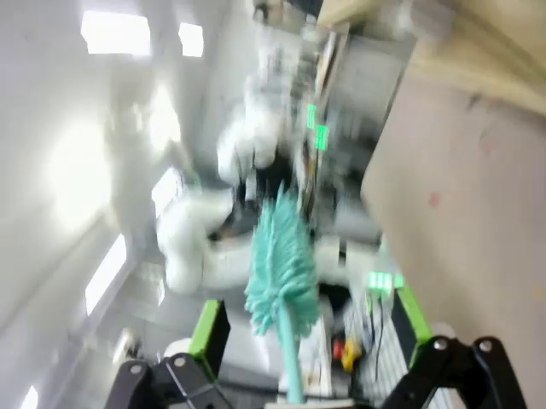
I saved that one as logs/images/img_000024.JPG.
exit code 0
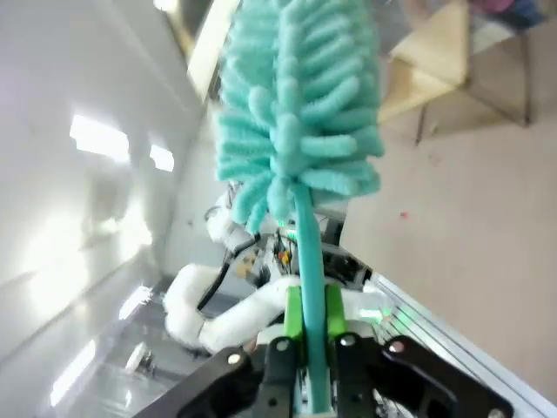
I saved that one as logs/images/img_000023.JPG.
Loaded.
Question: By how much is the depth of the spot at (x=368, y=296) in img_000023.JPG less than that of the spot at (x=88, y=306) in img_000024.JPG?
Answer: 1.8 meters

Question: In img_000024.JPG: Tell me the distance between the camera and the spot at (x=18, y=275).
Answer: approximately 1.6 meters

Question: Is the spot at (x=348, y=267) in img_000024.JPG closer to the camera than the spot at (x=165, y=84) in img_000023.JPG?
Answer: yep

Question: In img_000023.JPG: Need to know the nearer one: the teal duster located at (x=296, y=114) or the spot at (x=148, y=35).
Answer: the teal duster located at (x=296, y=114)

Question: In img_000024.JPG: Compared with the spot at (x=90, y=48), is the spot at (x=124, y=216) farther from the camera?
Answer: yep

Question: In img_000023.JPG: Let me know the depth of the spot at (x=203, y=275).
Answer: approximately 1.1 meters

